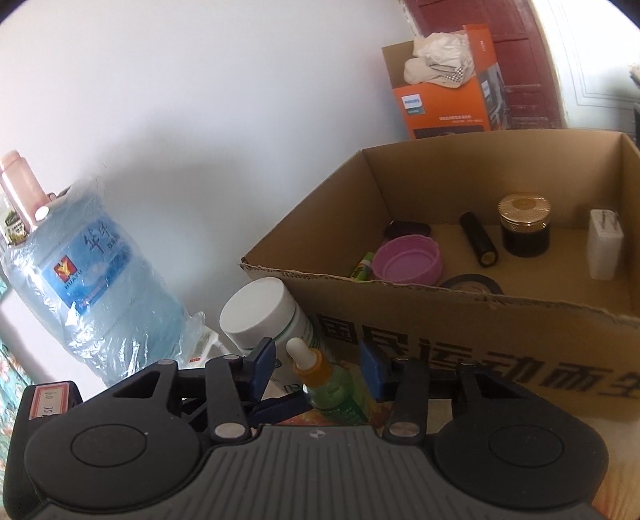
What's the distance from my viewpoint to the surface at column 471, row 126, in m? I'd estimate 1.006 meters.
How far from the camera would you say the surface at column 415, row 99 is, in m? That's 1.099 meters.
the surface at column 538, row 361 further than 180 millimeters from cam Nope
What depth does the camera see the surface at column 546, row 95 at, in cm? The surface at column 546, row 95 sits about 114.5 centimeters away.
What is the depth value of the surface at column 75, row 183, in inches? The camera is 14.6 inches from the surface at column 75, row 183.
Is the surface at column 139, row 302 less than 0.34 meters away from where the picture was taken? Nope
